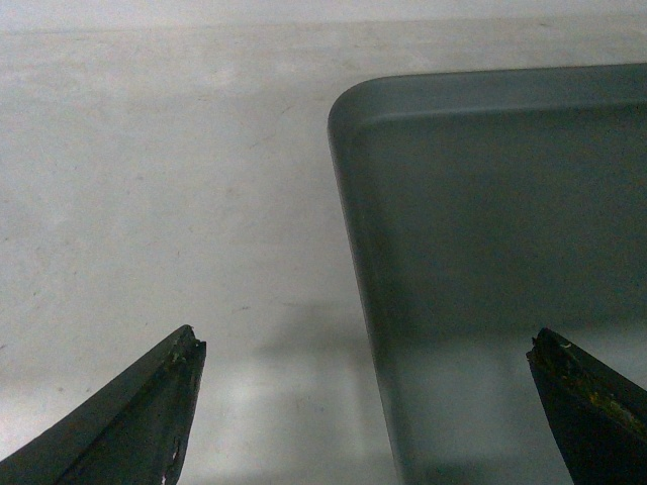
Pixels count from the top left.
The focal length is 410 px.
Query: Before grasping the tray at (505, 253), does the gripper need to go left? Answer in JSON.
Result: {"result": false}
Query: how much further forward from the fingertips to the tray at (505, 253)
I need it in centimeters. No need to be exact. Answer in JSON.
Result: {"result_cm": 5}
